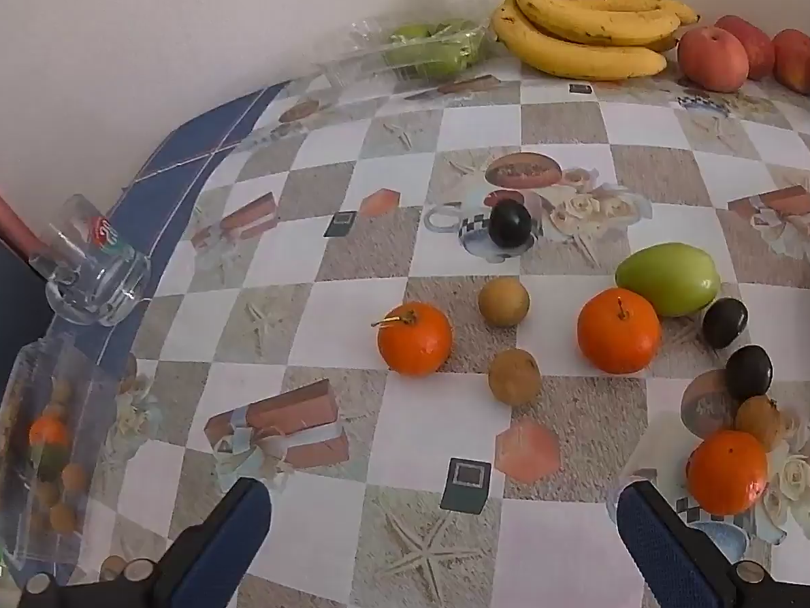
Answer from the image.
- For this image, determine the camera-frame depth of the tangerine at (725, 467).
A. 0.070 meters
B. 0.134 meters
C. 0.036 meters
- B. 0.134 meters
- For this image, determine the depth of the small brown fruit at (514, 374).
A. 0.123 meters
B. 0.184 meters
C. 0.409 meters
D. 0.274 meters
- B. 0.184 meters
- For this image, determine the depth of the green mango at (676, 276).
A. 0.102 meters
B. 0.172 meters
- B. 0.172 meters
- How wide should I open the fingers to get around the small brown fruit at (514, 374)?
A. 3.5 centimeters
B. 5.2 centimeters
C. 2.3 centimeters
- C. 2.3 centimeters
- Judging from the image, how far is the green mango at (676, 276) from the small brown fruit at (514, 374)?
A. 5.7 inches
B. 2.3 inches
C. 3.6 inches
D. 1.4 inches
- C. 3.6 inches
